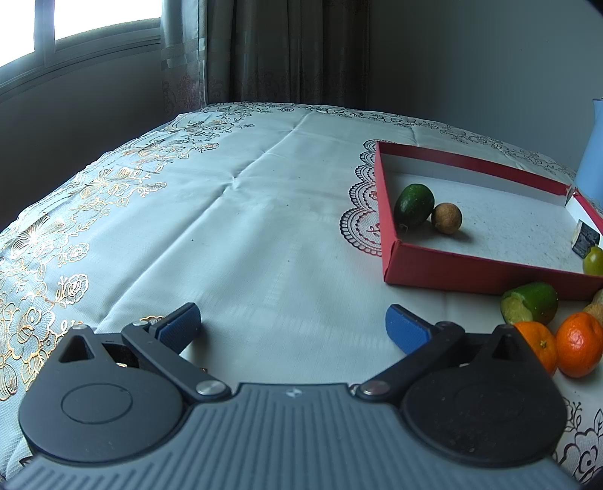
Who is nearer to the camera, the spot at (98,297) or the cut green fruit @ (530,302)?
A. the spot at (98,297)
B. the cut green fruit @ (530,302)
B
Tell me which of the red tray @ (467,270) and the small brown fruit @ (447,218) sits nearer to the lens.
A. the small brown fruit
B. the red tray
B
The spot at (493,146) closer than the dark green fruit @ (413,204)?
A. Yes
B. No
B
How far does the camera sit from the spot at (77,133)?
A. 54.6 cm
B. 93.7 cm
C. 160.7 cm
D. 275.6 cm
A
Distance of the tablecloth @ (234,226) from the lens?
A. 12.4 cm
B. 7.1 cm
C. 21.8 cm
C
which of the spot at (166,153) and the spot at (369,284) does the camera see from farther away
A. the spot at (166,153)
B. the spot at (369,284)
A
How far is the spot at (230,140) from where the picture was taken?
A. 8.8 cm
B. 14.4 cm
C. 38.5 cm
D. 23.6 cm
C
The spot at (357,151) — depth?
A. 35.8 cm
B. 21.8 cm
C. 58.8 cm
A
